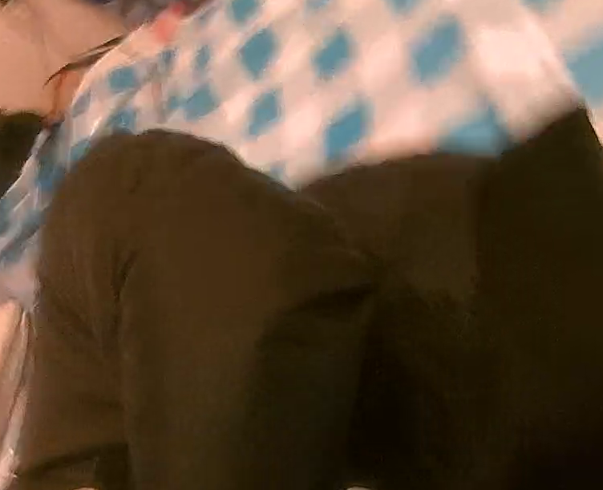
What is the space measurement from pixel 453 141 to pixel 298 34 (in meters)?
0.32

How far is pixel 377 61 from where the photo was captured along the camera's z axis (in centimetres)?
40.5

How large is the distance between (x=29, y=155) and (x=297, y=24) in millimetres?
587

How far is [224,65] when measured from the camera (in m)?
0.63

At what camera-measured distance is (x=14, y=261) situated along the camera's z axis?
0.75 metres

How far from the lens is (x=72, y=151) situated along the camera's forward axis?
0.78 metres

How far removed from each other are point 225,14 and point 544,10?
0.50 meters

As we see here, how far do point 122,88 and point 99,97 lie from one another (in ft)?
0.14

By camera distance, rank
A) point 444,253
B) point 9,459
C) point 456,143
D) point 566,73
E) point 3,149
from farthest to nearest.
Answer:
1. point 3,149
2. point 9,459
3. point 456,143
4. point 566,73
5. point 444,253

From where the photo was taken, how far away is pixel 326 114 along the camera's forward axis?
1.465 ft

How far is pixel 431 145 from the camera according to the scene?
306mm

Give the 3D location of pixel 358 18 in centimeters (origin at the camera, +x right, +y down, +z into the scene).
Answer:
(6.3, -22.4, 45.1)

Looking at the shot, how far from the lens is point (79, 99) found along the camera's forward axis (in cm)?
80.0

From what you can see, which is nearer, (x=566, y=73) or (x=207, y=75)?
(x=566, y=73)

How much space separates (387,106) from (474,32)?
0.09 metres

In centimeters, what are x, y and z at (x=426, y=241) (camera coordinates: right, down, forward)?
(5.2, -0.2, 19.9)

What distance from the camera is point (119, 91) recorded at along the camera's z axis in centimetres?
79.2

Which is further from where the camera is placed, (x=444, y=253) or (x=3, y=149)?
(x=3, y=149)

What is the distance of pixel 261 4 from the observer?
0.59 metres

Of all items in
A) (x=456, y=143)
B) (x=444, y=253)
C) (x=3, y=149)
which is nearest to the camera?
(x=444, y=253)

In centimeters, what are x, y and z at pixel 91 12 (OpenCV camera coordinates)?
(-50.0, -59.9, 105.8)

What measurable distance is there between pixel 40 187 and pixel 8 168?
0.282 ft

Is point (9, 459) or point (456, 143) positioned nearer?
point (456, 143)
